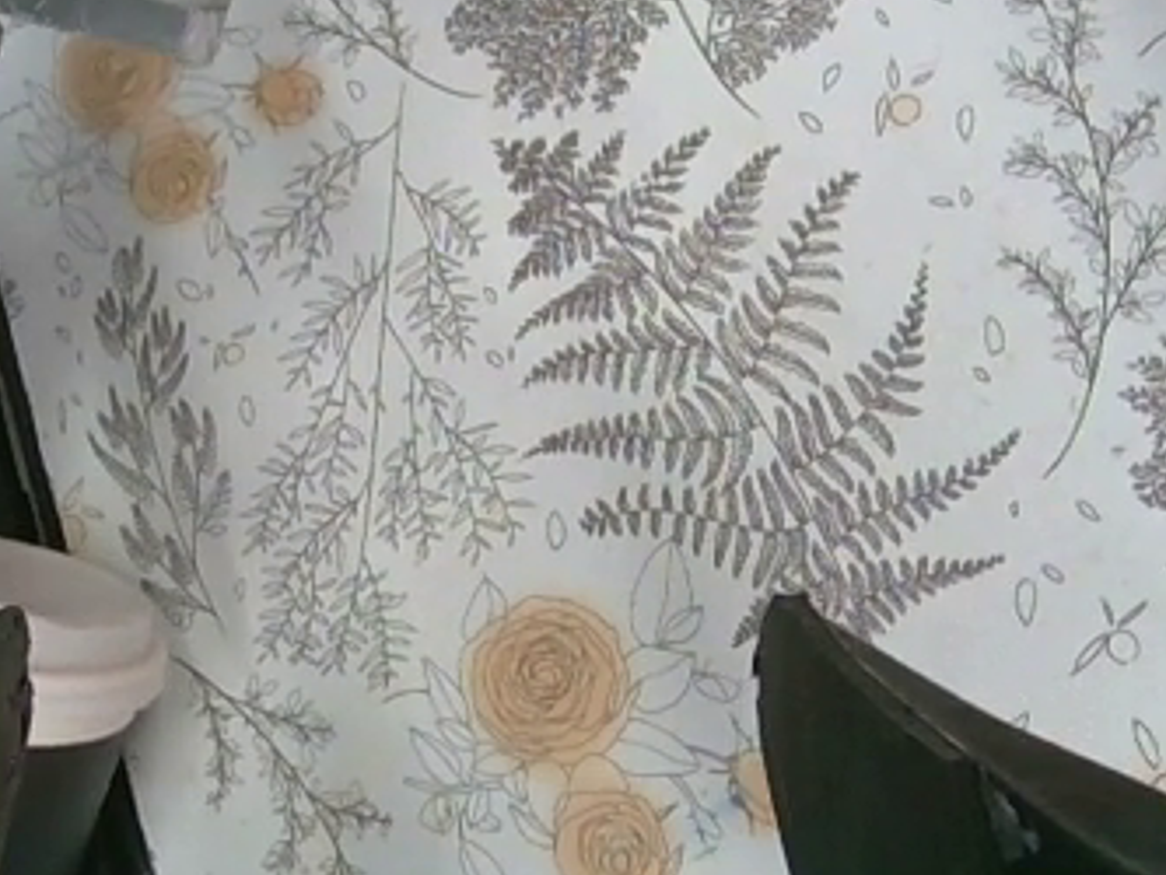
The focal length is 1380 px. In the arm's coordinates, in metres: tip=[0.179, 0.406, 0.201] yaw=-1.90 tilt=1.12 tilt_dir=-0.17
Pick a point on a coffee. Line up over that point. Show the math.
Coffee: at (89, 638)
Spot straight below the gripper: (653, 712)
Gap right in the picture ≈ -0.119 m
Gap up in the picture ≈ 0.017 m
Picture right, in the arm's axes = (cos(yaw), sin(yaw)) = (cos(-1.90), sin(-1.90)) = (-0.323, -0.946)
Picture up, in the arm's axes = (-sin(yaw), cos(yaw)) = (0.946, -0.323)
Move = gap right · picture right + gap up · picture up = -0.119 · (-0.323, -0.946) + 0.017 · (0.946, -0.323) = (0.055, 0.107) m
New position = tip + move = (0.179, 0.406) + (0.055, 0.107) = (0.234, 0.513) m
Length of the move = √(0.055² + 0.107²) = 0.120 m
Lined up already (within 0.02 m)? 0.120 ≥ 0.02, so no
